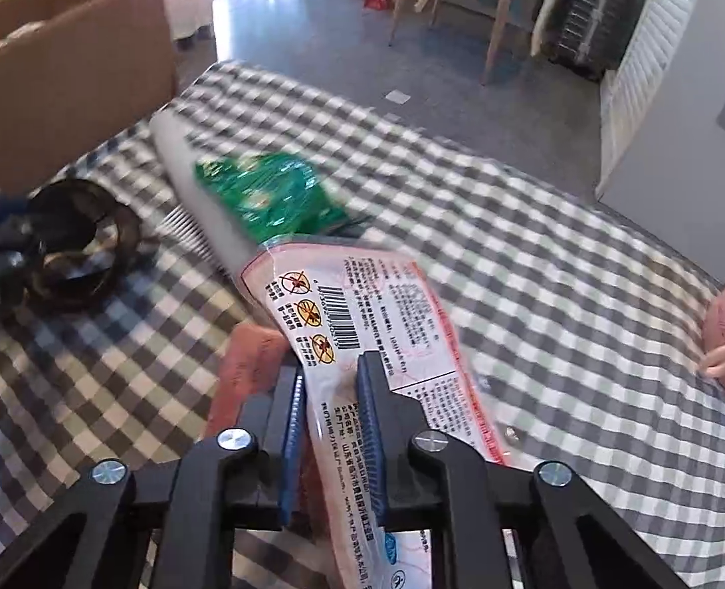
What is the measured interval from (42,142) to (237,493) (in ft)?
0.813

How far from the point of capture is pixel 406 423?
3.58 inches

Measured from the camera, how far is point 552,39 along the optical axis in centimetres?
173.9

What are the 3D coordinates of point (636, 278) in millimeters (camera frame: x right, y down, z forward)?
(183, -6, 229)

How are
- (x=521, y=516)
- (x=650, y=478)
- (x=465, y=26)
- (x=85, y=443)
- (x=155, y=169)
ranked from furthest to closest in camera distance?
(x=465, y=26) > (x=155, y=169) > (x=650, y=478) > (x=85, y=443) > (x=521, y=516)

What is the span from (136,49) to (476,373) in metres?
0.294

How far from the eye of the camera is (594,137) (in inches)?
54.21

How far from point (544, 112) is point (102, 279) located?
167.6 cm

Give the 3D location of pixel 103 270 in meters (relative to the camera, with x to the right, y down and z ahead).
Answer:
(-0.133, -0.010, 0.181)

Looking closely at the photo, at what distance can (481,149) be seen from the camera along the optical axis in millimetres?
1186

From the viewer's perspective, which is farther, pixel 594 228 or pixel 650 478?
pixel 594 228

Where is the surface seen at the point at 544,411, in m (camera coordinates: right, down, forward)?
(0.088, 0.057, 0.178)

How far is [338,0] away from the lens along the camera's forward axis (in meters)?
1.869

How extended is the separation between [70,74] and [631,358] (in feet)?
1.245

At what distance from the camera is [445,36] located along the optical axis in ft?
5.626

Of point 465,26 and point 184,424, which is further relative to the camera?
point 465,26

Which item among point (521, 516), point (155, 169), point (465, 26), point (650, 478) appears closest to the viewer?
point (521, 516)

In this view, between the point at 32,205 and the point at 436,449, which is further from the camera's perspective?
the point at 32,205

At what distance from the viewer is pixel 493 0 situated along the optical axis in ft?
6.427

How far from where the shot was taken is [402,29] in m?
1.693

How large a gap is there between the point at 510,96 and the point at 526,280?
1.534m

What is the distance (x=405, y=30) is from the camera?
168.7 cm

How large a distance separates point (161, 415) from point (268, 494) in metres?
0.110
